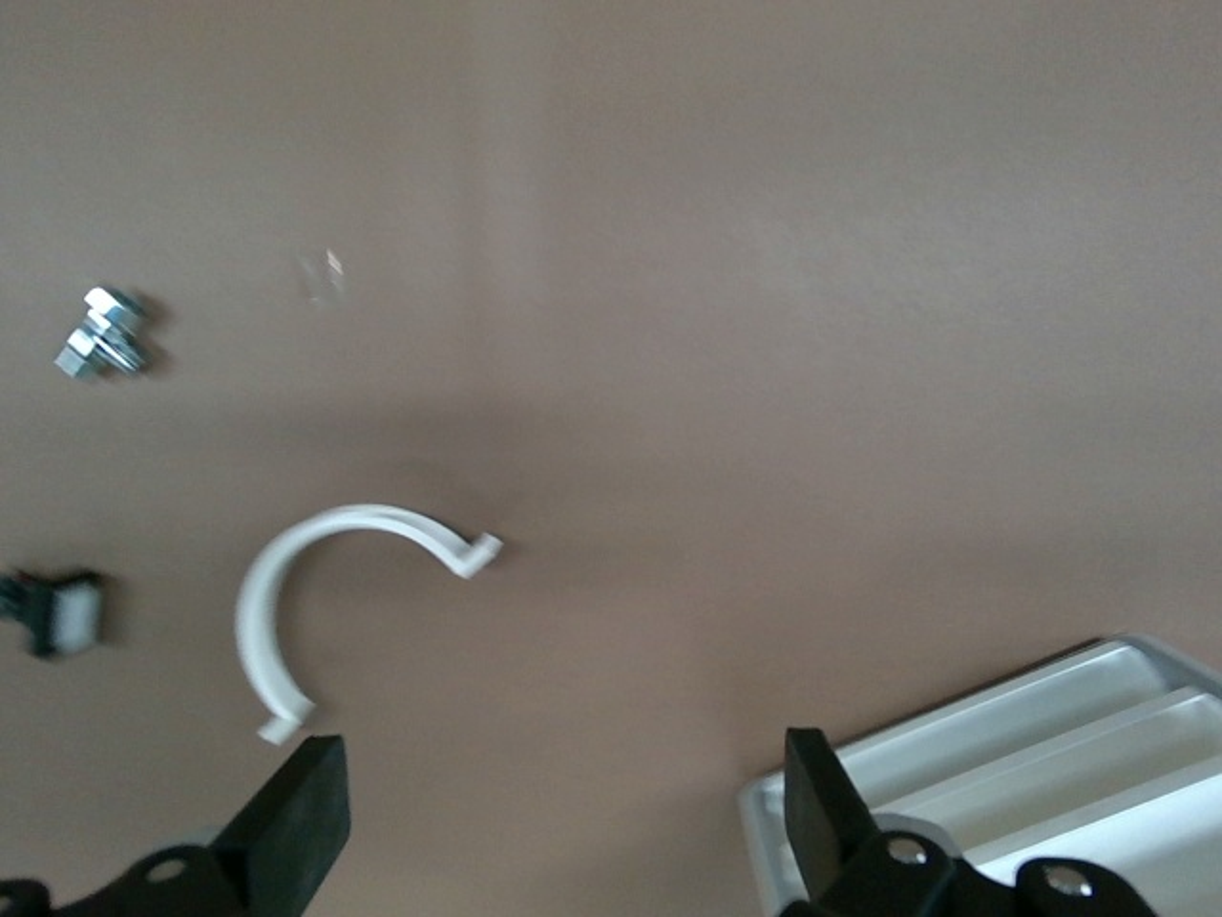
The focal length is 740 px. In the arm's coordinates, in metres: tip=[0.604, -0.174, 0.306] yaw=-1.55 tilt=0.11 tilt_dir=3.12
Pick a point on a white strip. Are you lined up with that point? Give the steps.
White strip: at (260, 658)
Going straight down, the gripper lands at: (602, 471)
Error right in the picture ≈ -0.221 m
Error up in the picture ≈ -0.112 m
Picture right, in the arm's axes = (cos(yaw), sin(yaw)) = (cos(-1.55), sin(-1.55)) = (0.021, -1.000)
Picture up, in the arm's axes = (-sin(yaw), cos(yaw)) = (1.000, 0.021)
Move = error right · picture right + error up · picture up = -0.221 · (0.021, -1.000) + (-0.112) · (1.000, 0.021) = (-0.117, 0.219) m
Target = tip + move = (0.604, -0.174) + (-0.117, 0.219) = (0.487, 0.045) m
Distance to move = √((-0.117)² + 0.219²) = 0.248 m
Lined up (within 0.02 m)? 0.248 ≥ 0.02, so no
